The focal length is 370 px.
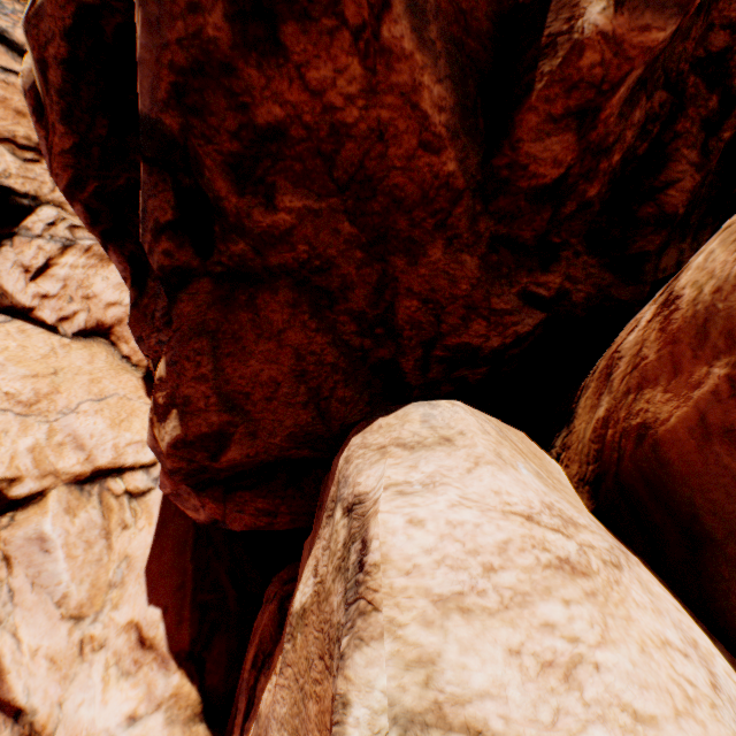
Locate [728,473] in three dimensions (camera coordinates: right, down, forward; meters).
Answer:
(2.16, 0.63, 2.21)

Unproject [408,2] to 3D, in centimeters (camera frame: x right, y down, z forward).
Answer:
(30, -269, 271)

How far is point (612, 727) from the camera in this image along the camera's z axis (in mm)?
1392

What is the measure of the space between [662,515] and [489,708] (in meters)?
2.09

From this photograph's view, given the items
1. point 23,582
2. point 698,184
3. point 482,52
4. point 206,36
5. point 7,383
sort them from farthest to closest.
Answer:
1. point 7,383
2. point 23,582
3. point 698,184
4. point 482,52
5. point 206,36

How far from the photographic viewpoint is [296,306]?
439cm

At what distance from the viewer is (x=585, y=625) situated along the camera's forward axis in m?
1.67

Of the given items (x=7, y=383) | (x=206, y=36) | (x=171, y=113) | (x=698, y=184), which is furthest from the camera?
(x=7, y=383)

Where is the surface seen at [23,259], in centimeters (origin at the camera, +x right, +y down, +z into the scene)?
(-1417, -447, 1514)

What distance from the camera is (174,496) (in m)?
6.59

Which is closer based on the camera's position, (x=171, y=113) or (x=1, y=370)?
(x=171, y=113)

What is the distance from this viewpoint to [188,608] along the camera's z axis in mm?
8352

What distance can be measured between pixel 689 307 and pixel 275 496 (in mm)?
5201

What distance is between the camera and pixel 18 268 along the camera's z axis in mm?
15023

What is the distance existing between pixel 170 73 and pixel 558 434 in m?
4.85

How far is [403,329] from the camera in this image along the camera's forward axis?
4527 mm

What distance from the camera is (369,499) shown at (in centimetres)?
244

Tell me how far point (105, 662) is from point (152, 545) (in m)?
2.50

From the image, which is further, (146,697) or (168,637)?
(168,637)

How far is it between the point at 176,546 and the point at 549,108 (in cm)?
1141

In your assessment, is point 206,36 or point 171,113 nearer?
point 206,36

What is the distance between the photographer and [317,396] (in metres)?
4.59

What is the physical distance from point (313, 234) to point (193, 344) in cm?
189
